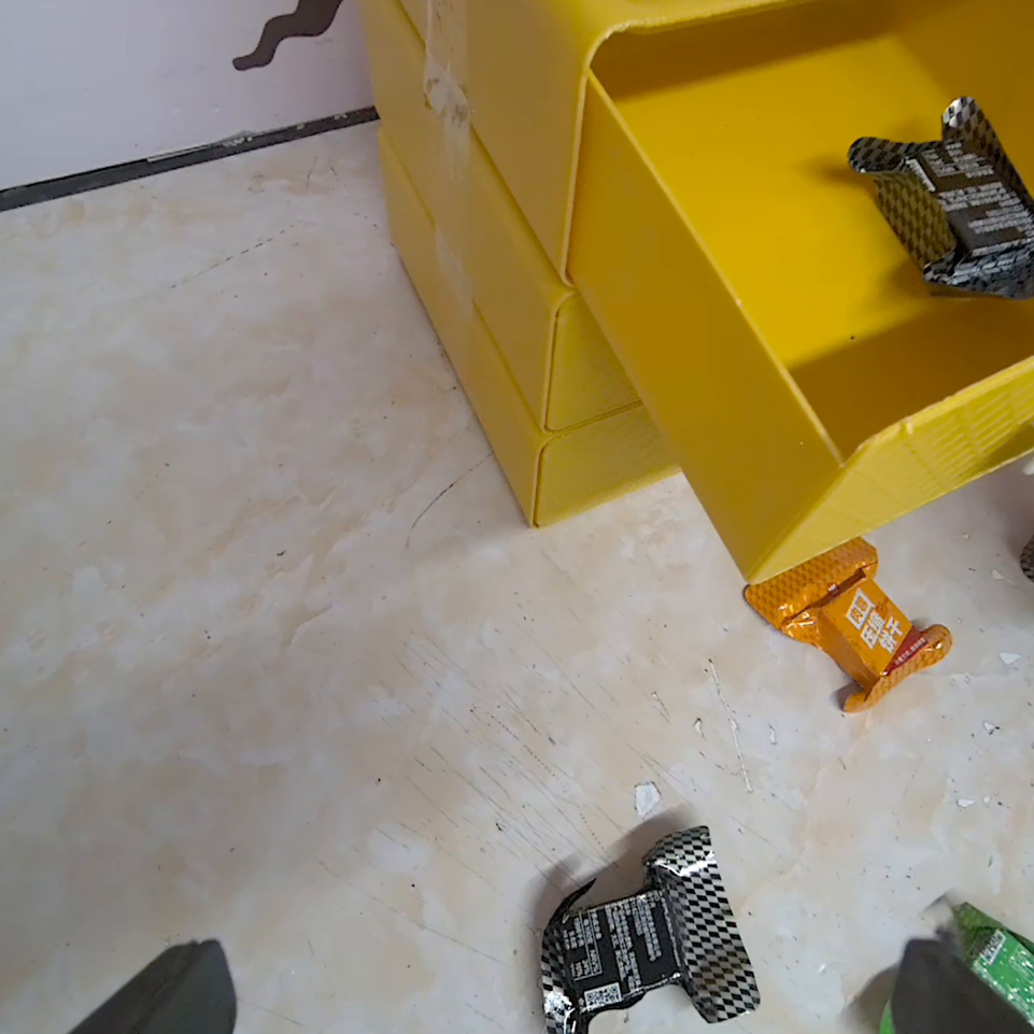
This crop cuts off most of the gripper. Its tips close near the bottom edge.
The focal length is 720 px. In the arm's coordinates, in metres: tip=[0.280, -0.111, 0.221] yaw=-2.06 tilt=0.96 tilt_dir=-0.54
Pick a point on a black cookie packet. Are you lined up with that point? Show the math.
Black cookie packet: pixel (655, 938)
Where the gripper would land if lowered straight down: (510, 984)
Gap right in the picture ≈ 0.055 m
Gap up in the picture ≈ 0.014 m
Picture right, in the arm's axes = (cos(yaw), sin(yaw)) = (cos(-2.06), sin(-2.06)) = (-0.470, -0.883)
Picture up, in the arm's axes = (-sin(yaw), cos(yaw)) = (0.883, -0.470)
Move = gap right · picture right + gap up · picture up = 0.055 · (-0.470, -0.883) + 0.014 · (0.883, -0.470) = (-0.013, -0.055) m
Goal = tip + move = (0.280, -0.111) + (-0.013, -0.055) = (0.267, -0.166) m
Length of the move = √((-0.013)² + (-0.055)²) = 0.057 m
Lined up (within 0.02 m)? 0.057 ≥ 0.02, so no
